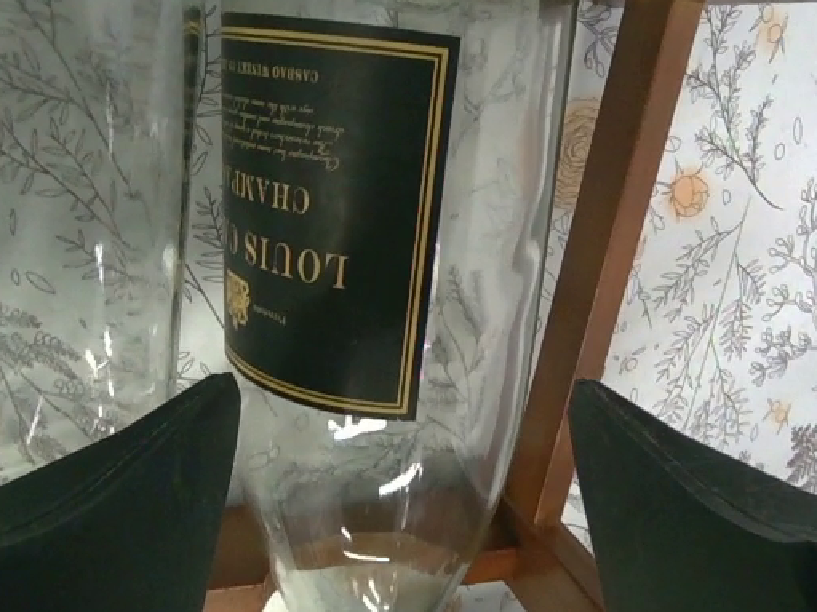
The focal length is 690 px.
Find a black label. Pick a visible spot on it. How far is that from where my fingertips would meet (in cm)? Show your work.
Where the fingertips would meet: pixel (407, 396), depth: about 14.9 cm
Black label: pixel (336, 90), depth: about 13.8 cm
Forward = object depth - fingertip depth = 13.8 - 14.9 = -1.1 cm
Right of the fingertips: about -1.4 cm
Down from the fingertips: about -6.3 cm
Straight-line distance = sqrt(forward^2 + right^2 + down^2) = sqrt((-1.1)^2 + (-1.4)^2 + (-6.3)^2) = 6.5 cm
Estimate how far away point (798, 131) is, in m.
0.283
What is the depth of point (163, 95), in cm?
18.8
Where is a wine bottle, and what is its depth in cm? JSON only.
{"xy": [435, 165], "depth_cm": 14.4}
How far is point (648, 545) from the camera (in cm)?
10.2
